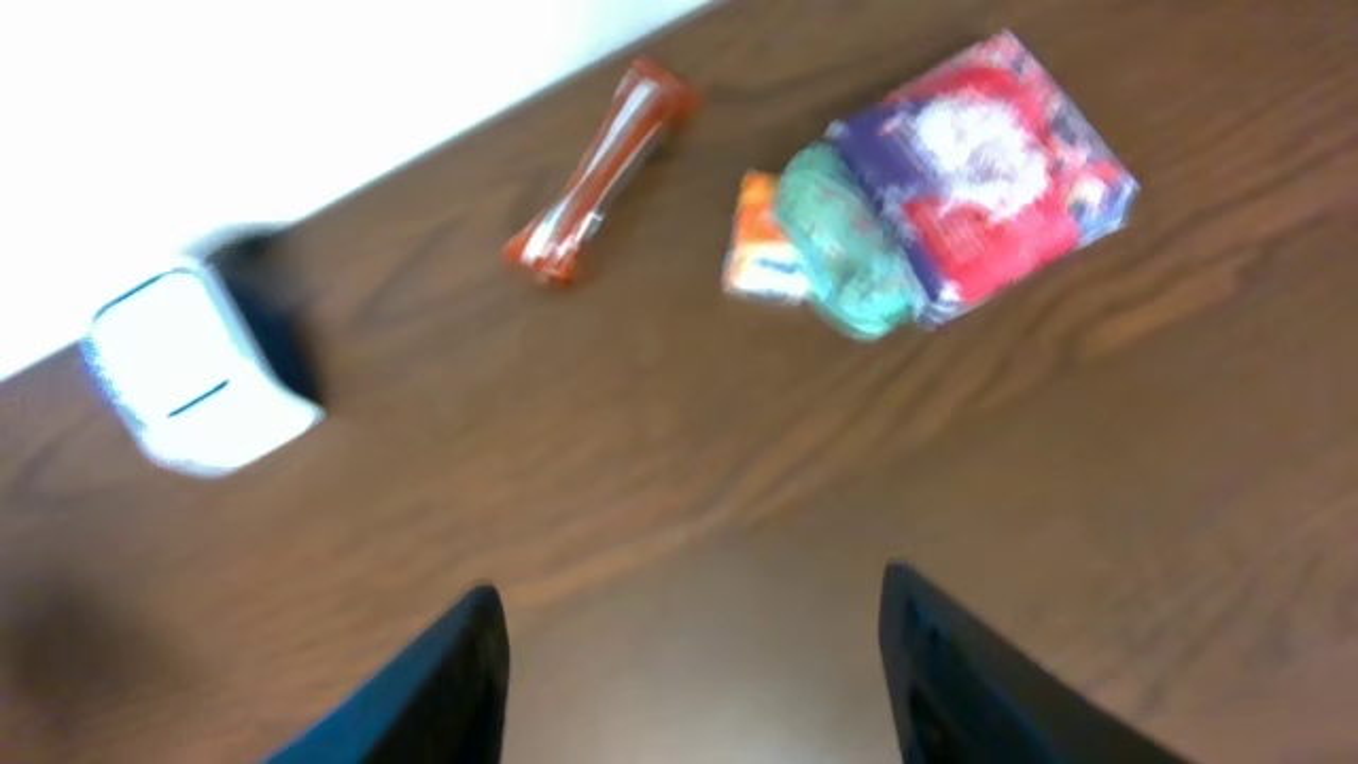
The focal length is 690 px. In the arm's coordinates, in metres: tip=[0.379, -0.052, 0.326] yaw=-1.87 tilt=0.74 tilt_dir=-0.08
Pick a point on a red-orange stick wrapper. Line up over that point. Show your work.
Red-orange stick wrapper: pixel (652, 98)
Where the gripper would land: (786, 595)
Error right in the picture ≈ -0.076 m
Error up in the picture ≈ 0.328 m
Picture right, in the arm's axes = (cos(yaw), sin(yaw)) = (cos(-1.87), sin(-1.87)) = (-0.295, -0.956)
Picture up, in the arm's axes = (-sin(yaw), cos(yaw)) = (0.956, -0.295)
Move = error right * picture right + error up * picture up = -0.076 * (-0.295, -0.956) + 0.328 * (0.956, -0.295) = (0.336, -0.024) m
Target = tip + move = (0.379, -0.052) + (0.336, -0.024) = (0.715, -0.076) m
Length of the move = sqrt(0.336^2 + (-0.024)^2) = 0.337 m
Lined up before moving (within 0.02 m)? 0.337 >= 0.02, so no
